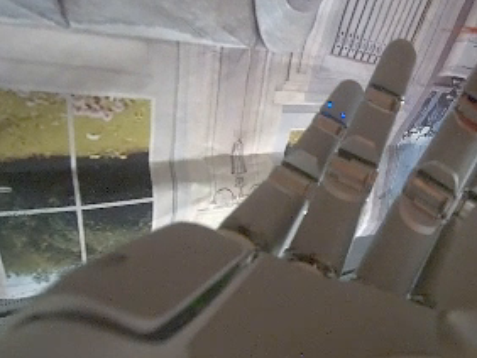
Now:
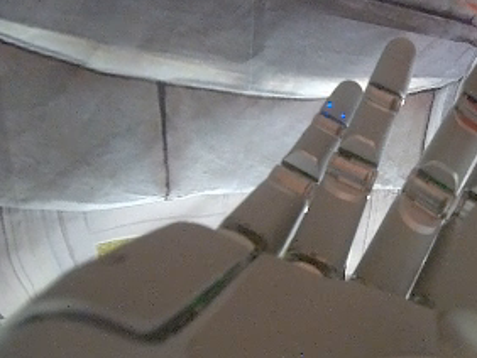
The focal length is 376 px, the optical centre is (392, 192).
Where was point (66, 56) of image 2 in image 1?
out of view
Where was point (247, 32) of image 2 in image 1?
out of view
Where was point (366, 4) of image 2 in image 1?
out of view
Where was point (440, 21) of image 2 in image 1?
out of view
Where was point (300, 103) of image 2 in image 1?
out of view
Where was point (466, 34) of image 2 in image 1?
out of view
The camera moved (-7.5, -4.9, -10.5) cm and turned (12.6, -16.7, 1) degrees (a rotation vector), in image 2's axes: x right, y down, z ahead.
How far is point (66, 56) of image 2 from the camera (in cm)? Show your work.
In image 1: out of view, so can't triangulate
Depth by eye ≈ 37.8 cm
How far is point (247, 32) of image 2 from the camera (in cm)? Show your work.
In image 1: out of view, so can't triangulate
Depth by eye ≈ 41.8 cm
